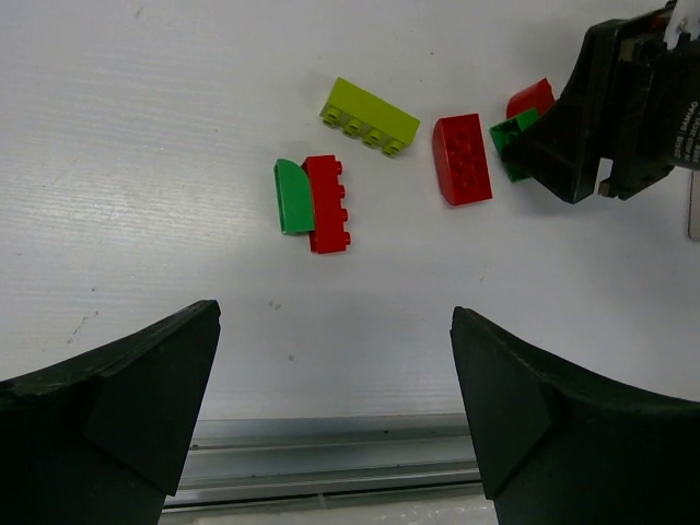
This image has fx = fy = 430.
If the image were displayed upside down on a monitor, which of the studded red brick located at (329,203) or the yellow-green brick located at (371,116) would a viewer see further down the screen?
the yellow-green brick

After spinning the image a half circle, would the flat red brick located at (462,159) lie right or left of centre?
left

Swinging the camera to the left, is the flat red brick located at (462,159) lost from view earlier or later than the middle of the current shot?
earlier

If this image loads line by line from the bottom up, which of the studded red brick located at (329,203) or the yellow-green brick located at (371,116) appears on screen first?
the studded red brick

